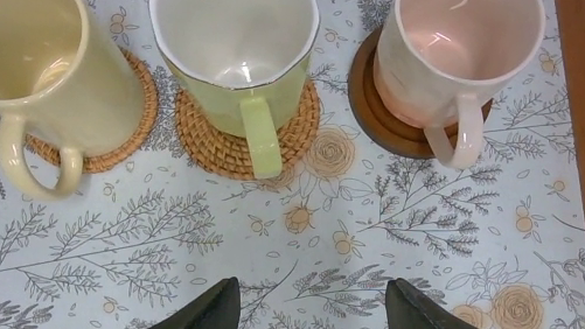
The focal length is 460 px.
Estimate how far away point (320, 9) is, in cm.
35.6
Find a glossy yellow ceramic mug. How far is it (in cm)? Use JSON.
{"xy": [23, 50], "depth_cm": 29.0}
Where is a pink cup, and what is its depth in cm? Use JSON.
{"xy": [462, 33], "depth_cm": 32.5}
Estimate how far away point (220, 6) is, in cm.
27.1
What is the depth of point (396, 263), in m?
0.333
